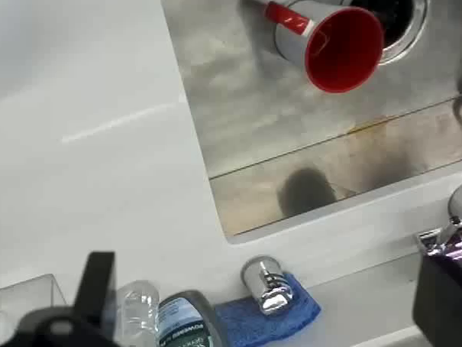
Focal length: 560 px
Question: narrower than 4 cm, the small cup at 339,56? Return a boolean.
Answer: false

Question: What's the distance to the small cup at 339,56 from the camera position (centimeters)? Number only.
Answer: 52.9

